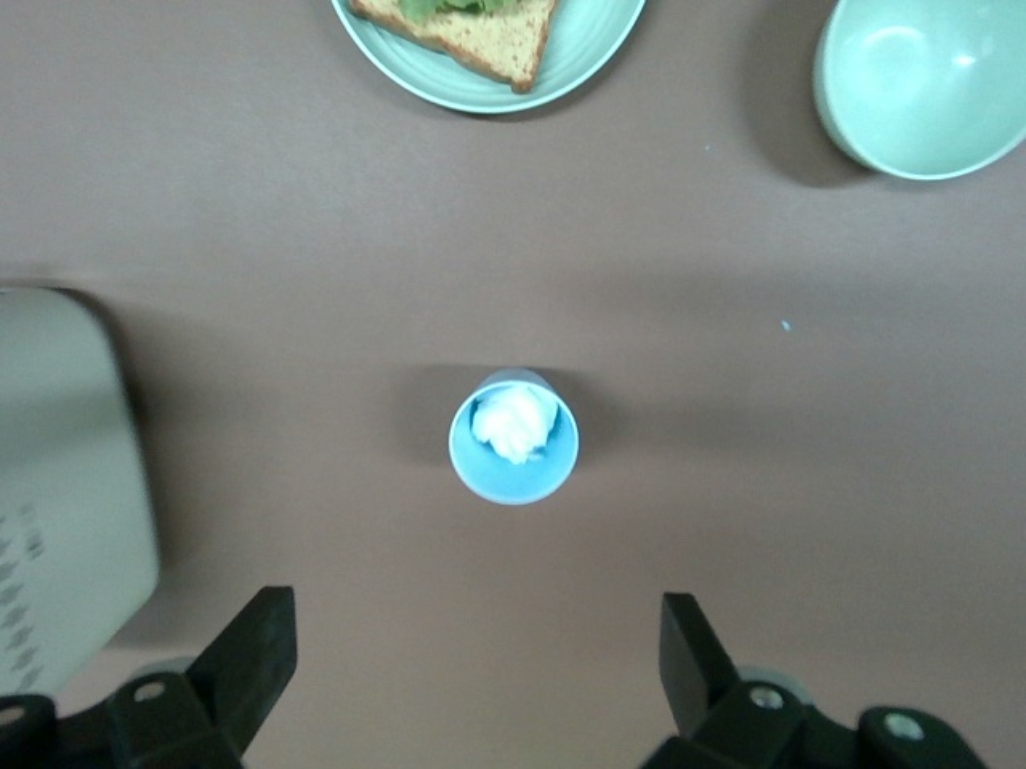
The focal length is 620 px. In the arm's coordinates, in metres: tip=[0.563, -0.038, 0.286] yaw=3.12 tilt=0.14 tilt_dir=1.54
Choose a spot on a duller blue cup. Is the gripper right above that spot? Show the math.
Duller blue cup: pixel (504, 481)
Spot straight below the gripper: (502, 404)
Error right in the picture ≈ 0.000 m
Error up in the picture ≈ -0.046 m
Picture right, in the arm's axes = (cos(yaw), sin(yaw)) = (cos(3.12), sin(3.12)) = (-1.000, 0.022)
Picture up, in the arm's axes = (-sin(yaw), cos(yaw)) = (-0.022, -1.000)
Move = error right × picture right + error up × picture up = 0.000 × (-1.000, 0.022) + (-0.046) × (-0.022, -1.000) = (0.001, 0.046) m
Goal = tip + move = (0.563, -0.038) + (0.001, 0.046) = (0.564, 0.008) m
Distance to move = √(0.001² + 0.046²) = 0.046 m
Lined up (within 0.02 m)? 0.046 ≥ 0.02, so no
